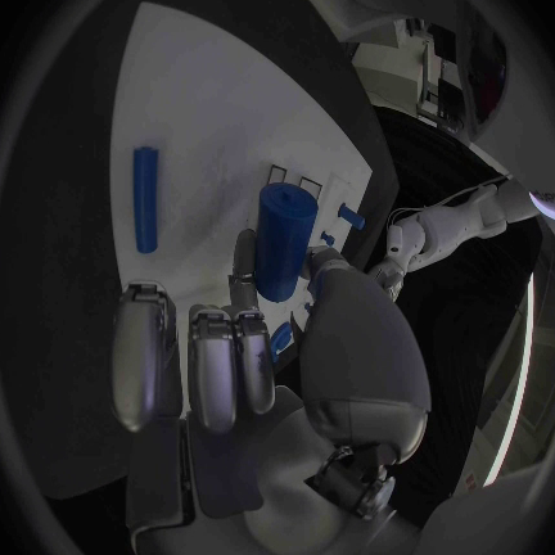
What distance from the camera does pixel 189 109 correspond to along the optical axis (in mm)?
84

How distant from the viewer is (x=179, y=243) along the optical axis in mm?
122

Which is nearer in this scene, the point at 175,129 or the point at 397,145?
the point at 175,129

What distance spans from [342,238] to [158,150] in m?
0.323

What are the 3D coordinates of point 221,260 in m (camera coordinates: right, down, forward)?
(-0.053, -0.014, 0.161)

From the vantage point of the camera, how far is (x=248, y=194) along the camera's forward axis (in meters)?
0.149

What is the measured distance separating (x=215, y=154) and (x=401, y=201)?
1.347 meters

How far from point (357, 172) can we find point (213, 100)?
10.14 inches

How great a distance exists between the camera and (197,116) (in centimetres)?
8.9

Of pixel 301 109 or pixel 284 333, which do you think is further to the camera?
pixel 284 333

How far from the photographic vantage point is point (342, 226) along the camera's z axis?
1.005 ft

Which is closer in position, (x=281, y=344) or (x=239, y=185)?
(x=239, y=185)

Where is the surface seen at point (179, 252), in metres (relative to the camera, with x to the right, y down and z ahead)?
(-0.078, -0.017, 0.125)

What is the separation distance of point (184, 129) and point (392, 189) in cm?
60.5

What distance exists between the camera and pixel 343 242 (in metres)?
0.353

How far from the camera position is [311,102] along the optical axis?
0.142m

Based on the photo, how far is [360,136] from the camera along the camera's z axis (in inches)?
8.76
